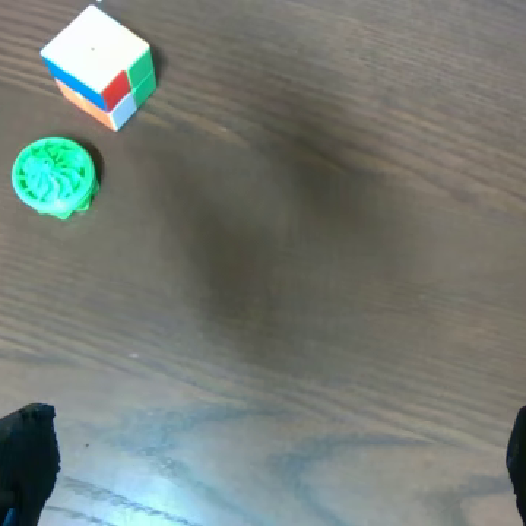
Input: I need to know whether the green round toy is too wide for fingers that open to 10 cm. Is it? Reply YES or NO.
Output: NO
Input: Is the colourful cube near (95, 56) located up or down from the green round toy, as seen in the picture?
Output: Up
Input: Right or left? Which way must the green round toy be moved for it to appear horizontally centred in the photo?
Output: Right
